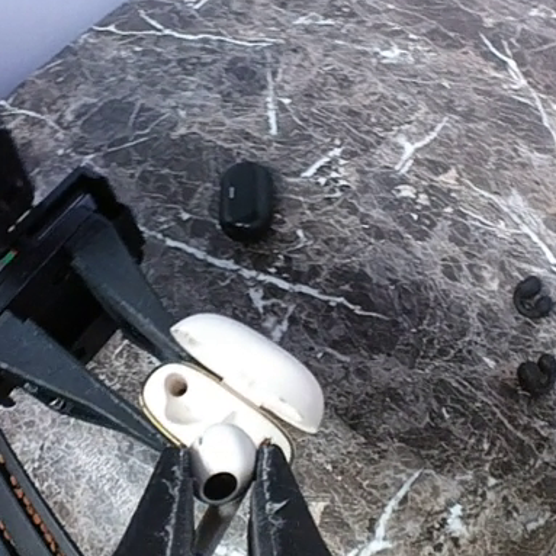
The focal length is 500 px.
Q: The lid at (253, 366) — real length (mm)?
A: 50mm
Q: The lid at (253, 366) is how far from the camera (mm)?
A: 134mm
